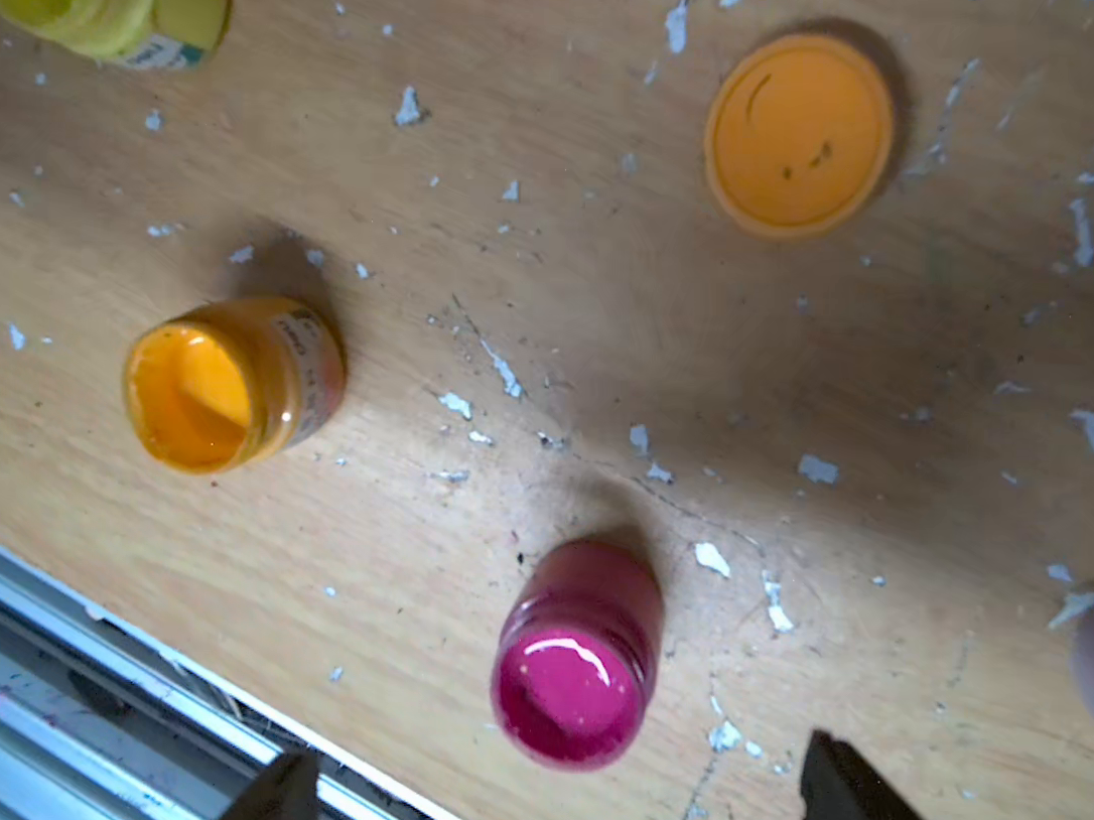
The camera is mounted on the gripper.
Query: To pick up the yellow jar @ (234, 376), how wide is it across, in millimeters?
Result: 31 millimeters
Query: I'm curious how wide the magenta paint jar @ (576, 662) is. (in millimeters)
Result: 31 millimeters
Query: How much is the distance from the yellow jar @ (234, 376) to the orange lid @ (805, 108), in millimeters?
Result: 117 millimeters
